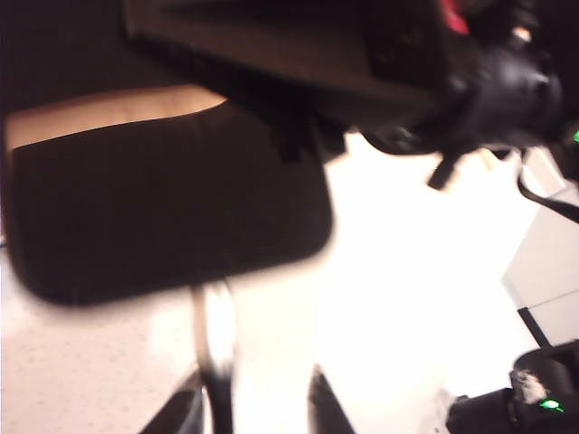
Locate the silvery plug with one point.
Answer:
(213, 330)

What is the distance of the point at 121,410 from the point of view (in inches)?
6.70

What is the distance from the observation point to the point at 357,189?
0.410m

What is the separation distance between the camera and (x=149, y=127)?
10.1 centimetres

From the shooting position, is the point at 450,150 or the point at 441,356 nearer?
the point at 450,150

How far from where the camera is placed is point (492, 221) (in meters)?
0.689

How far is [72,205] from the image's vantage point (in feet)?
0.290

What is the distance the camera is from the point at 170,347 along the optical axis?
19.7cm

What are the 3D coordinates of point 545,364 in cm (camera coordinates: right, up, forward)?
(22.1, -13.1, 36.8)

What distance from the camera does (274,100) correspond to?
0.118 metres

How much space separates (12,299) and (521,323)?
220.9cm

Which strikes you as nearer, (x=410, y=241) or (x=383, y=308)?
(x=383, y=308)

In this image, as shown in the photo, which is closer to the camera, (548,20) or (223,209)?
(223,209)

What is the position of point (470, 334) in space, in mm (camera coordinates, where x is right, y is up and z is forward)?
(176, -119, 419)

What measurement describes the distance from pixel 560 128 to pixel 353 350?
0.184 meters

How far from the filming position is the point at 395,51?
0.392ft

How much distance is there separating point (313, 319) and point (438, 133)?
16.3 cm

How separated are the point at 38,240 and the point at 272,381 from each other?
171 mm
